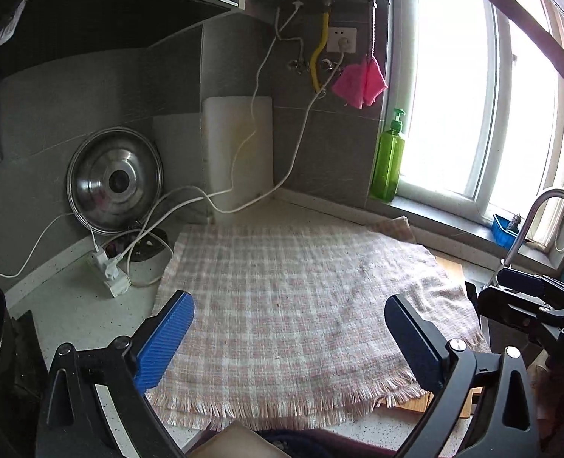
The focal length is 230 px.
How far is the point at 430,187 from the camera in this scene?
26.05 inches

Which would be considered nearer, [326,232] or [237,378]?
[237,378]

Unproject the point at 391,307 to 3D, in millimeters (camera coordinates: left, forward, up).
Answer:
(-54, 102, -39)

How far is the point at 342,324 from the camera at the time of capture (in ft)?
1.22

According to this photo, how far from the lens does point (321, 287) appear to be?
0.46 meters

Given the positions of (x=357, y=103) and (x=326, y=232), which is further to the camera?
(x=326, y=232)

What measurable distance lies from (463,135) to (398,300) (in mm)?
776

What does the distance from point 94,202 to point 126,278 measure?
241 mm

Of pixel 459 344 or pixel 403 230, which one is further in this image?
pixel 403 230

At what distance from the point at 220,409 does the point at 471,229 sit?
2.591 feet

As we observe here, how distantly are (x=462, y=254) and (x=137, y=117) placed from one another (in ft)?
3.48

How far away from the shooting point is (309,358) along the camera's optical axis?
0.32 meters

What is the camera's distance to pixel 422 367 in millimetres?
66

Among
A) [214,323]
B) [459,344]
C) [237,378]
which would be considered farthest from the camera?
[214,323]

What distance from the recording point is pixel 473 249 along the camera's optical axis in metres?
0.53

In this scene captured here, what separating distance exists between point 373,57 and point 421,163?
0.41 metres

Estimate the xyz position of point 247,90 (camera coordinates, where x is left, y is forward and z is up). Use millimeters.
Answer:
(100, 569, 388)

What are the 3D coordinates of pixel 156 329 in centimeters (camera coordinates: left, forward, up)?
(5.0, 7.7, -4.0)

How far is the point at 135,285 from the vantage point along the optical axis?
433 millimetres

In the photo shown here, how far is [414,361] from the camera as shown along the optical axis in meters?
0.07

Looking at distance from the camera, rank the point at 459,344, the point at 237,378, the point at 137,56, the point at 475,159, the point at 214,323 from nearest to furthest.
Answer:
1. the point at 459,344
2. the point at 237,378
3. the point at 214,323
4. the point at 137,56
5. the point at 475,159

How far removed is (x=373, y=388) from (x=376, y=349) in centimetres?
7.0

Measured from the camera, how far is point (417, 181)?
687 mm
